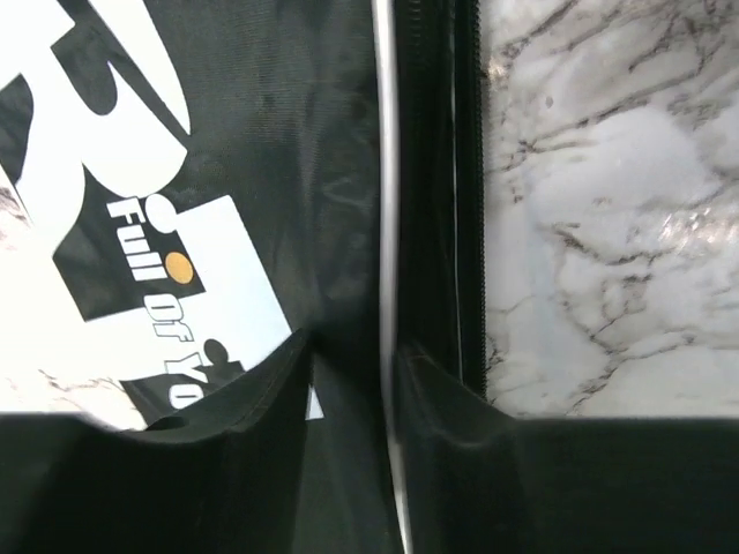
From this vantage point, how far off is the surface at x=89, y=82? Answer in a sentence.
The surface at x=89, y=82 sits about 155 millimeters away.
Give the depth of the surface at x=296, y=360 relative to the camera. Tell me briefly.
Maybe 116 millimeters.
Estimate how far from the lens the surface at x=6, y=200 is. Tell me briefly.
Somewhere near 207 millimeters.
